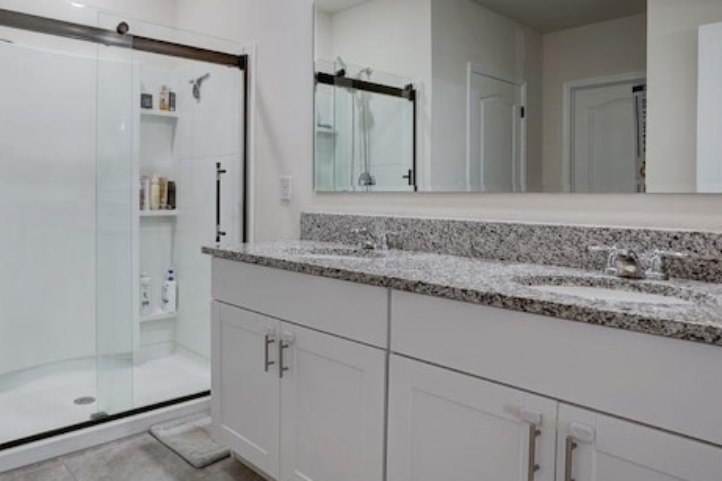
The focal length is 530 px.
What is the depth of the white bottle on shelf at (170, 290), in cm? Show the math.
Edges: (169, 268), (169, 312)
Physical span ~ 25.2 cm
Apparent span = 312 - 268 = 44 px
Distance = focal length * physical span / apparent span = 530 * 25.2 / 44 = 303.5 cm
